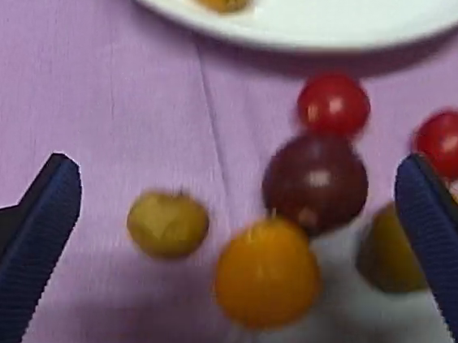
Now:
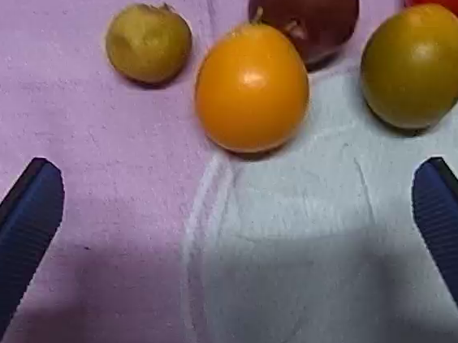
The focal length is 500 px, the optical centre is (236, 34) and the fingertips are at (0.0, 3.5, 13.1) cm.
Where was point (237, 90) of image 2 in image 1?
[253, 283]
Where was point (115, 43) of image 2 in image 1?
[137, 231]
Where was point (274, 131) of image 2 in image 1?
[288, 315]
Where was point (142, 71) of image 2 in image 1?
[163, 250]
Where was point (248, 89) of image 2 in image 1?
[264, 283]
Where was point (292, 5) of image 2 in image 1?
[304, 198]
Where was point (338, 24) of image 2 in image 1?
[348, 207]
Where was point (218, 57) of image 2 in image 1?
[235, 254]
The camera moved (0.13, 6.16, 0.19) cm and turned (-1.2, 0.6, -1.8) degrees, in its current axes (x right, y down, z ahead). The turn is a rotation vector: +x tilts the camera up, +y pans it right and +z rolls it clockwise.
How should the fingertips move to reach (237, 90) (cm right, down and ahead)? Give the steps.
Match in image 1: (253, 283)
Lens distortion: too large to triangulate
Depth ≈ 14.1 cm
Right of the camera = (x − centre x) × depth / focal length = (237 − 236) × 14.1 / 500 = 0.0 cm
Down from the camera = (y − centre y) × depth / focal length = (90 − 34) × 14.1 / 500 = 1.6 cm
From the fingertips = (right, down, depth) − fingertips = (0.0, 1.6, 14.1) − (0.0, 3.5, 13.1) = (0.0, -1.9, 1.0) cm
Between the fingers? no
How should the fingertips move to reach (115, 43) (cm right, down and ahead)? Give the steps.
Match in image 1: (137, 231)
Lens distortion: too large to triangulate
Depth ≈ 16.3 cm
Right of the camera = (x − centre x) × depth / focal length = (115 − 236) × 16.3 / 500 = -3.9 cm
Down from the camera = (y − centre y) × depth / focal length = (43 − 34) × 16.3 / 500 = 0.3 cm
From the fingertips = (right, down, depth) − fingertips = (-3.9, 0.3, 16.3) − (0.0, 3.5, 13.1) = (-3.9, -3.2, 3.2) cm
Between the fingers? no
